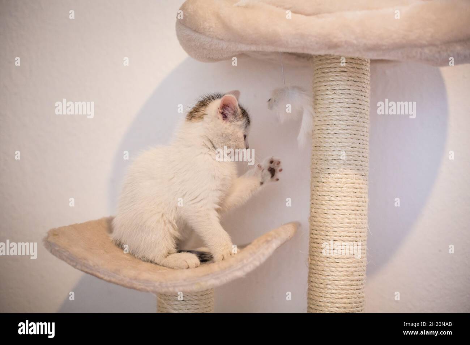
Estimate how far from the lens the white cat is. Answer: 0.624 m
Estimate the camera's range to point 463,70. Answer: 0.786 m
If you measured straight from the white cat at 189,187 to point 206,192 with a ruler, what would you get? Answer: 0.023 m
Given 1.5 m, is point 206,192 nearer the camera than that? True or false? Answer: True
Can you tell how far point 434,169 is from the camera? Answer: 0.793 m
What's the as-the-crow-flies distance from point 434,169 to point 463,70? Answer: 0.167 m
